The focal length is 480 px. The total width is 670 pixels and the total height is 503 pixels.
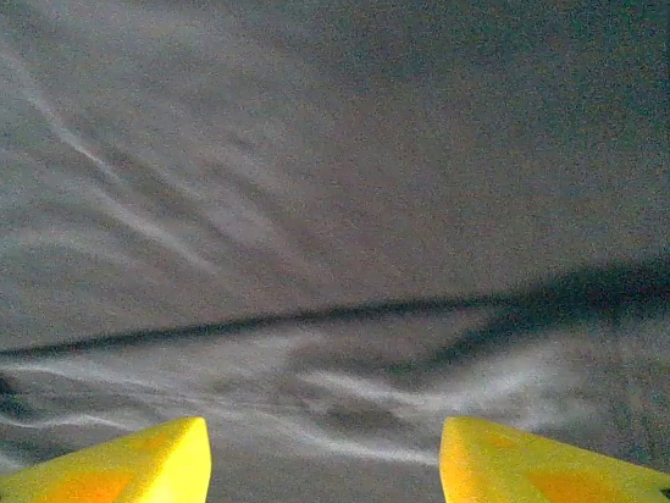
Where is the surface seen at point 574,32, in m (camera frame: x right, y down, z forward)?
(0.073, -0.067, 0.149)

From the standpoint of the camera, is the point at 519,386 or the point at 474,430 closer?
the point at 474,430

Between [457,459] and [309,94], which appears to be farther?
[309,94]

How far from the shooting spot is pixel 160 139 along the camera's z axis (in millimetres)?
214

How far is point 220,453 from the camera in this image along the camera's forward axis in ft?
0.83

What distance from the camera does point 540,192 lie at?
0.541 feet

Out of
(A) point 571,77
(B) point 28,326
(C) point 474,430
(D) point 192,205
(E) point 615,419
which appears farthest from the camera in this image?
(B) point 28,326

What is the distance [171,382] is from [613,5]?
248 millimetres

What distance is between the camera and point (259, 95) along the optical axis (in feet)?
0.63

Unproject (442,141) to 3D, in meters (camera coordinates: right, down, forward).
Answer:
(0.038, -0.039, 0.172)

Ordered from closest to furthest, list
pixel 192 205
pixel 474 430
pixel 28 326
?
pixel 474 430
pixel 192 205
pixel 28 326

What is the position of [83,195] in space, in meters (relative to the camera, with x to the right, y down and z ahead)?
(-0.129, -0.028, 0.240)

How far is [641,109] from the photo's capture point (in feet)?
0.49

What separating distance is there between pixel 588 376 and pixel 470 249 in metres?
0.06

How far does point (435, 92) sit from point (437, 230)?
0.05 m

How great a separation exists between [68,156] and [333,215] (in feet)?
0.47

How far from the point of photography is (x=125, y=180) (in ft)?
0.74

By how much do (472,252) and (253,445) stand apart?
0.15 m

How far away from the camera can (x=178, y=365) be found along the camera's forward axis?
0.25 metres

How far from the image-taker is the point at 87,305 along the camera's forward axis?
0.26 m

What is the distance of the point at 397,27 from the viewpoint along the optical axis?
0.17 m

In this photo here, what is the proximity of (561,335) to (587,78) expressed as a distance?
0.09m

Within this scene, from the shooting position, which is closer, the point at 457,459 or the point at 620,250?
the point at 457,459
